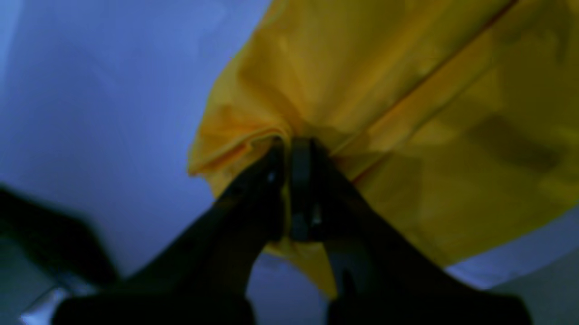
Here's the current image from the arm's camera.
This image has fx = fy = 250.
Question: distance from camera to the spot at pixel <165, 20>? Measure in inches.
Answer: 5.4 in

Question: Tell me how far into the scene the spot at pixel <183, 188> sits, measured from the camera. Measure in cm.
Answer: 19.4 cm

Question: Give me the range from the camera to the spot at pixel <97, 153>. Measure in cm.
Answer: 22.2 cm

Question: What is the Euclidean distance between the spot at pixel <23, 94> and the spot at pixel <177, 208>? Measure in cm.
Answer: 19.4 cm

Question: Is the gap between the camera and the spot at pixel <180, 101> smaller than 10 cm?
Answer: no

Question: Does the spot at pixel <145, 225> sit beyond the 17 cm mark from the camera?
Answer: yes

